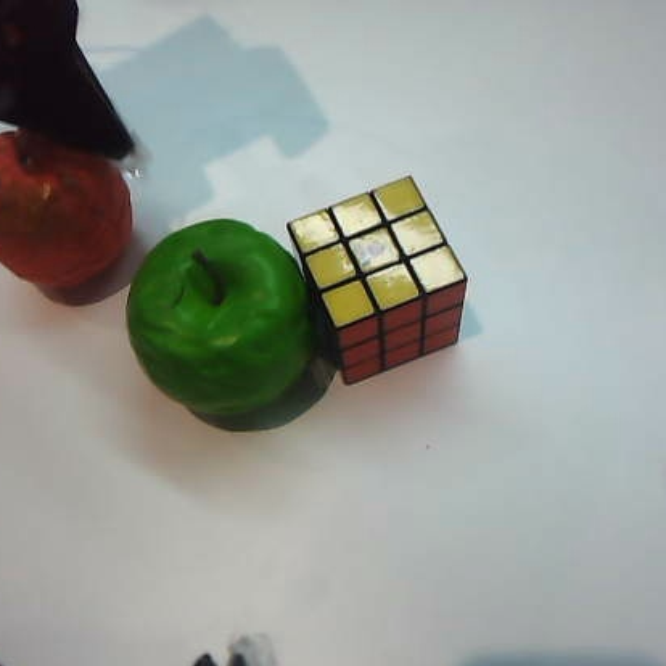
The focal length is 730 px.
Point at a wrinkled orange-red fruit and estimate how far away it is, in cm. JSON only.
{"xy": [50, 205], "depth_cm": 31.4}
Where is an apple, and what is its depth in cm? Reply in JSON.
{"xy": [217, 301], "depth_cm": 29.5}
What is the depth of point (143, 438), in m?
0.34
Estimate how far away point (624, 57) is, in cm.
38.8
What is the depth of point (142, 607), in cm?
31.2
